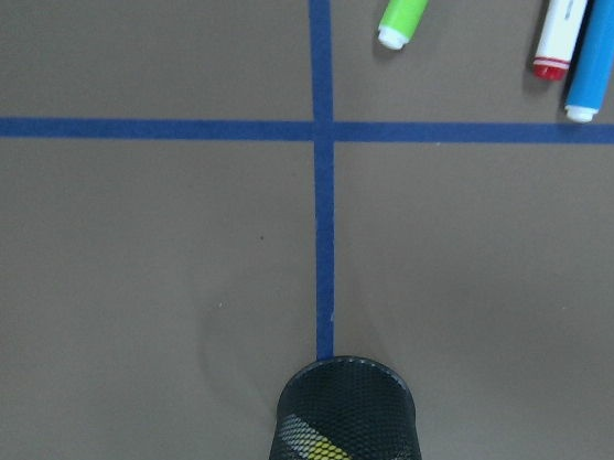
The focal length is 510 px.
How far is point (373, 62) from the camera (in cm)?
24.4
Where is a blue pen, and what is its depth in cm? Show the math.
Pixel: (601, 65)
Edge pixels: (579, 54), (613, 63)
Size in the image = √((613 − 579)² + (63 − 54)²) = 35 px
Physical size ≈ 1.6 cm
Depth = focal length × physical size ÷ size in the image = 510 × 1.6 ÷ 35 = 23.3 cm
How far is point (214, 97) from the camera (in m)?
0.250
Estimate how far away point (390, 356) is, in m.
0.295
